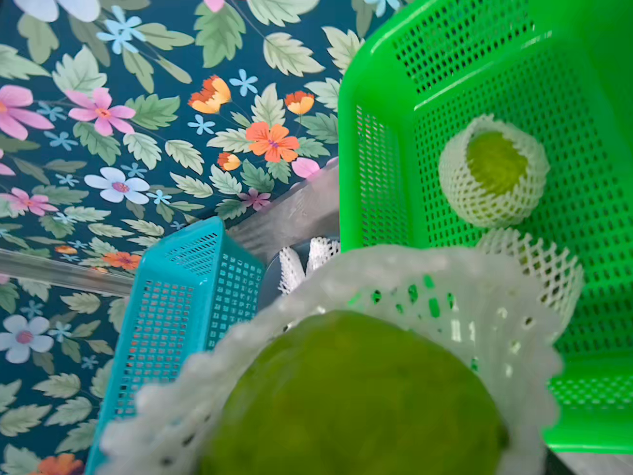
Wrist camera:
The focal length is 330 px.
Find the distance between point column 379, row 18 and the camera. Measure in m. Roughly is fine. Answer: 0.36 meters
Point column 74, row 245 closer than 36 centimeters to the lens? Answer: no
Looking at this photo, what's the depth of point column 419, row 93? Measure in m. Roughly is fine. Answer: 0.40 meters
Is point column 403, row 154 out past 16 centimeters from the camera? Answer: yes
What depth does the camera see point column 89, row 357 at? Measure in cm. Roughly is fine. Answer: 79 centimeters
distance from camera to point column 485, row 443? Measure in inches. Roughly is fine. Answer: 2 inches
